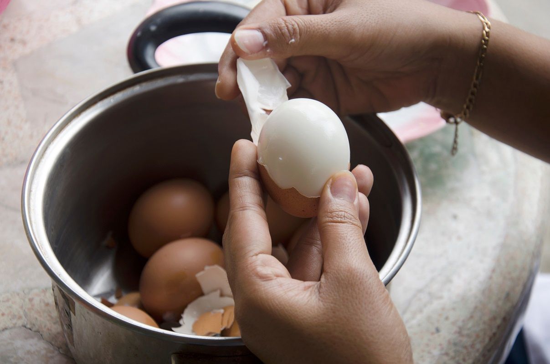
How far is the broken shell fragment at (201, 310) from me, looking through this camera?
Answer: About 38.4 cm from the camera.
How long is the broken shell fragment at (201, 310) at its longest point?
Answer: It's about 3.3 cm long.
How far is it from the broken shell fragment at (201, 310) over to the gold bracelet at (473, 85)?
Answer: Best guess: 19.3 cm.
